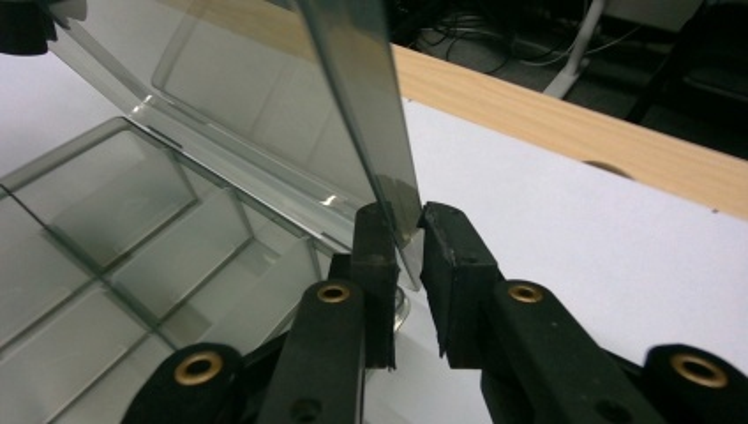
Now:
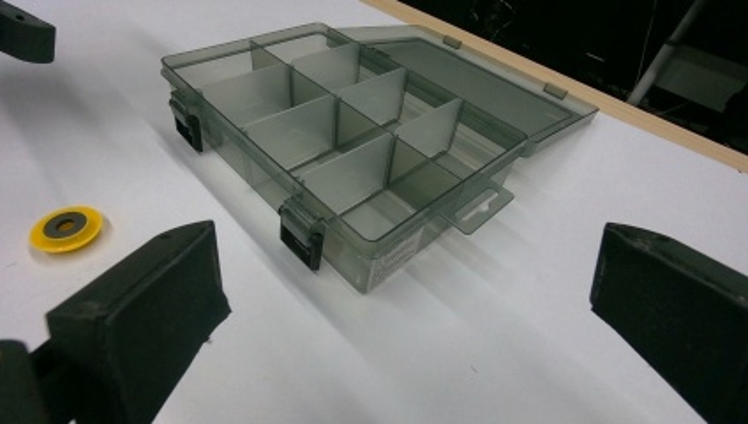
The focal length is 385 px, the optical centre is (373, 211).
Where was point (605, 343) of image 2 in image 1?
out of view
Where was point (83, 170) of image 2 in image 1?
out of view
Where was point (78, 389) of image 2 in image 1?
on the gripper
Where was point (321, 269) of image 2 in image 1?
out of view
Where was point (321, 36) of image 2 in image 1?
[127, 134]
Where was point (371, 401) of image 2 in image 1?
out of view
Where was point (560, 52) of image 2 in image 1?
out of view
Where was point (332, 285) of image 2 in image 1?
out of view
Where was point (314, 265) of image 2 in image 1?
out of view
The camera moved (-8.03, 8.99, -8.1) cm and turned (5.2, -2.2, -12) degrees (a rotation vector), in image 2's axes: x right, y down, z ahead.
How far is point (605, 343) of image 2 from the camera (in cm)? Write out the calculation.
In image 1: out of view, so can't triangulate
Estimated depth ≈ 17.9 cm
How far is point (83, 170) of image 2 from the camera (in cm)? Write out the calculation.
In image 1: out of view, so can't triangulate
Estimated depth ≈ 22.2 cm
